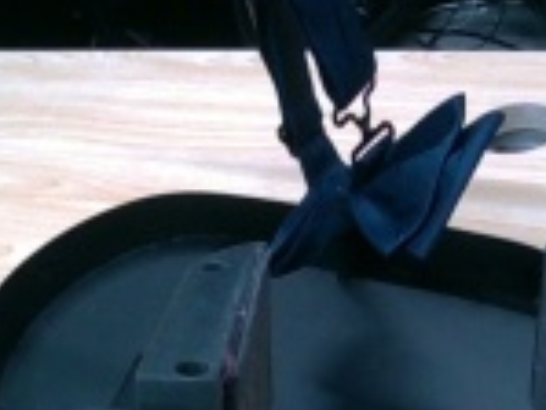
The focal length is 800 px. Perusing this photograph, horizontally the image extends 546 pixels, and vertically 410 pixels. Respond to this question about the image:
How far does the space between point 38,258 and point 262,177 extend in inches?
5.21

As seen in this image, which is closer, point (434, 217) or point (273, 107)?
point (434, 217)

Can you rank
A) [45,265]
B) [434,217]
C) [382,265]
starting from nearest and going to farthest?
[434,217], [382,265], [45,265]

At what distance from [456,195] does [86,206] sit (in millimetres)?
323

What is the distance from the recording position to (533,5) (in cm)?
175.5

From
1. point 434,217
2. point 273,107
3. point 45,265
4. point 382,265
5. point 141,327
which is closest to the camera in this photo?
point 434,217

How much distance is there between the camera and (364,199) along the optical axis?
0.26 meters

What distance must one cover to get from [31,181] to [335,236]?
0.32 meters

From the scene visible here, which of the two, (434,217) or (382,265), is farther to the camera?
(382,265)

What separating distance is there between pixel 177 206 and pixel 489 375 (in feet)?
0.63

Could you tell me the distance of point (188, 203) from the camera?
1.357ft

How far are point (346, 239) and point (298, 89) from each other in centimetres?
10.0

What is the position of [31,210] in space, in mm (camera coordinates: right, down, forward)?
(-150, 5, 514)

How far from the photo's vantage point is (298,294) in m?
0.37

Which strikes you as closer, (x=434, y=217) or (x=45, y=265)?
(x=434, y=217)

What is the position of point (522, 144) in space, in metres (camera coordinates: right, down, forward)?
(0.133, -0.032, 0.419)

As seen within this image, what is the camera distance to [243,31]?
180.0 cm

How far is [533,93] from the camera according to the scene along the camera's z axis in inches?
17.87

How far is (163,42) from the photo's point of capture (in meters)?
1.83

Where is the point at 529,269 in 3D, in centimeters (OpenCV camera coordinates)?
(10.2, 2.5, 30.7)

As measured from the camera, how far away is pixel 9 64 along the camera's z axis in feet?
2.41

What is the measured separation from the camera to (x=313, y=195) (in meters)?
0.28

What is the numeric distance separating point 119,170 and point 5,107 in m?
0.18
